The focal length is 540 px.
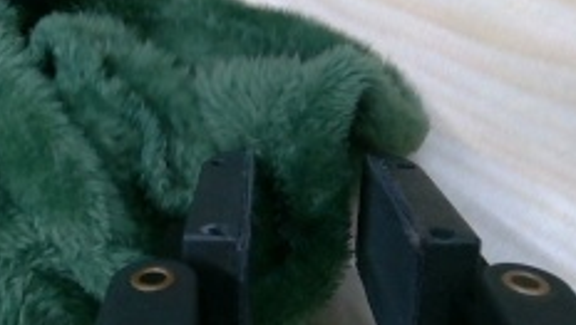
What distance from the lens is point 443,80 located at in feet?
0.501

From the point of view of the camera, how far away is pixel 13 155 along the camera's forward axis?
94mm

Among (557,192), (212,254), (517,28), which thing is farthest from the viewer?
(517,28)

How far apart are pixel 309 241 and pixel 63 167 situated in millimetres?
45

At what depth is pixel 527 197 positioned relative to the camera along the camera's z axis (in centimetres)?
13.7

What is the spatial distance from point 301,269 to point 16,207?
0.051 meters

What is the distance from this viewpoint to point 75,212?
9.0 cm

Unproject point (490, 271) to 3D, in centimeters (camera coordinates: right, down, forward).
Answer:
(2.6, 1.4, 7.1)

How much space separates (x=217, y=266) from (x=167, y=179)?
3.1cm

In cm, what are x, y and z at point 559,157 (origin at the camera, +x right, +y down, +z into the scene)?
(6.8, -0.1, 14.1)

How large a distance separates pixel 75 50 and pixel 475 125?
102mm

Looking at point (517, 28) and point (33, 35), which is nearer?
point (33, 35)

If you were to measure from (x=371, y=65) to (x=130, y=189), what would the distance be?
4.7 cm

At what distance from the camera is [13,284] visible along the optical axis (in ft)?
0.280

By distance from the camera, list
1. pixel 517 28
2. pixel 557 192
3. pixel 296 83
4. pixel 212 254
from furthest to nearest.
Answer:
pixel 517 28 → pixel 557 192 → pixel 296 83 → pixel 212 254

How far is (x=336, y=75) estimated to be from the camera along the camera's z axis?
90mm

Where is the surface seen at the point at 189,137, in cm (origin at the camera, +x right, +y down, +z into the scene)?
(-1.8, -0.5, 9.8)

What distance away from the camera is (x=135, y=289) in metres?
0.064

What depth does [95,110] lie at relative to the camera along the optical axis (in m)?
0.098

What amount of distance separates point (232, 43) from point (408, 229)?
71mm

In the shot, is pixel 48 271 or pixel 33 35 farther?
pixel 33 35

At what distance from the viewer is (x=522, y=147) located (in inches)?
5.62

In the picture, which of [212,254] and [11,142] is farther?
[11,142]
